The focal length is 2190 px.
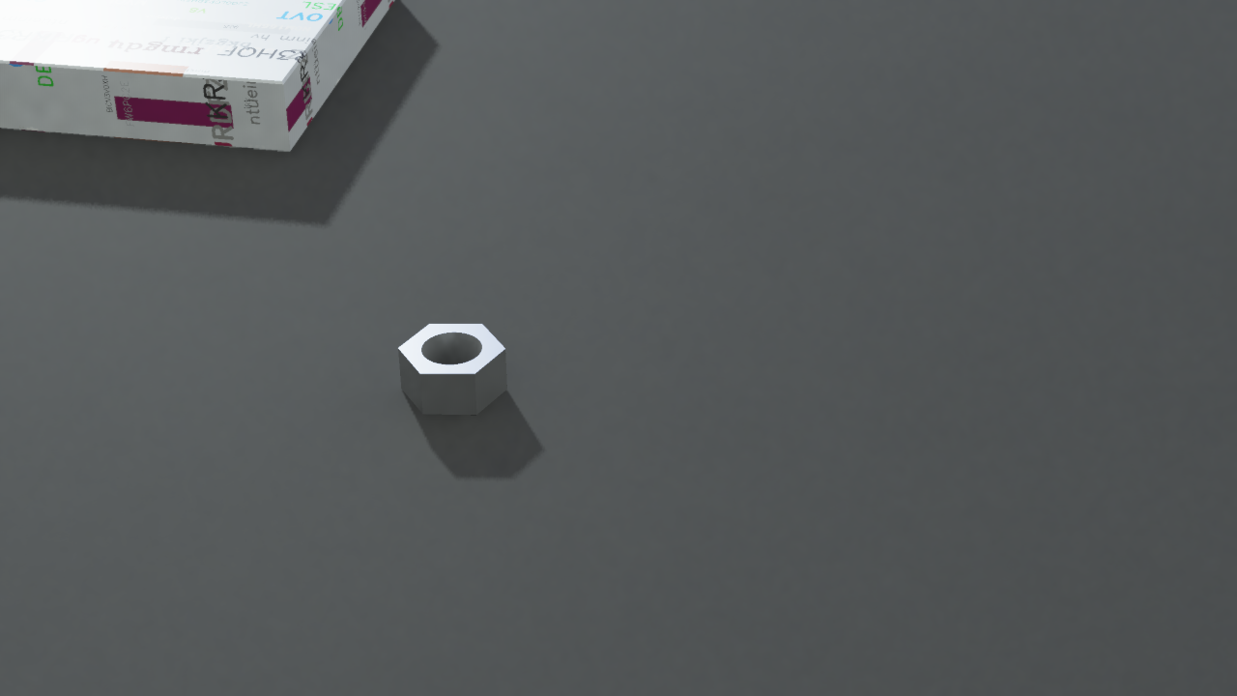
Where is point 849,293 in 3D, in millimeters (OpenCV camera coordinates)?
(69, -16, 651)

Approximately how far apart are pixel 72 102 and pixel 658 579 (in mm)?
312

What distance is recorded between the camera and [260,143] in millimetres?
732

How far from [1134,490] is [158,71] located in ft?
1.16

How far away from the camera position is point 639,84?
2.538 ft

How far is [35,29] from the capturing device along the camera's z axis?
75.6 centimetres

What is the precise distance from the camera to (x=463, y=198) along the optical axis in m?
0.70

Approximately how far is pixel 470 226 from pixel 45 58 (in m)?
0.17

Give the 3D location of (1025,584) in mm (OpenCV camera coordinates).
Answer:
(99, 58, 533)

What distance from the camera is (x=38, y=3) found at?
775mm

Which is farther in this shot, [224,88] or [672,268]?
[224,88]

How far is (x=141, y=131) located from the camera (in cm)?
73.8

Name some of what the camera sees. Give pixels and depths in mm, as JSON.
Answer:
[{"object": "nut", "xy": [452, 368], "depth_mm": 593}]

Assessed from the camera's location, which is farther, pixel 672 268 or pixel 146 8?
pixel 146 8

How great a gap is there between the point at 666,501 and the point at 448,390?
7.1cm

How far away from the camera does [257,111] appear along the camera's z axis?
725 millimetres

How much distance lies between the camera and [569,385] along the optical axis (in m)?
0.61

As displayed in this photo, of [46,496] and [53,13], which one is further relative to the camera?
[53,13]
